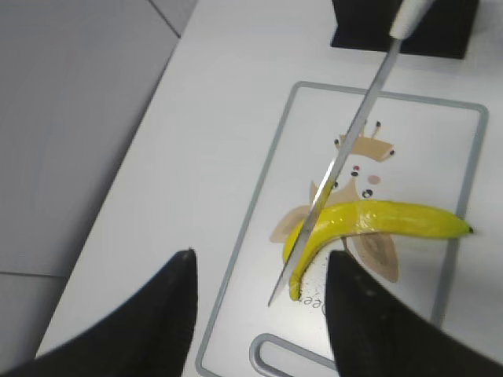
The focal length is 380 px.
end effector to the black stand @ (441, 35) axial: 0.34 meters
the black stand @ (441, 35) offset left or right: 0.19 meters to the right
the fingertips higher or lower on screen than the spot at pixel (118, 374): higher
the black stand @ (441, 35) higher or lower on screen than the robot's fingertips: higher
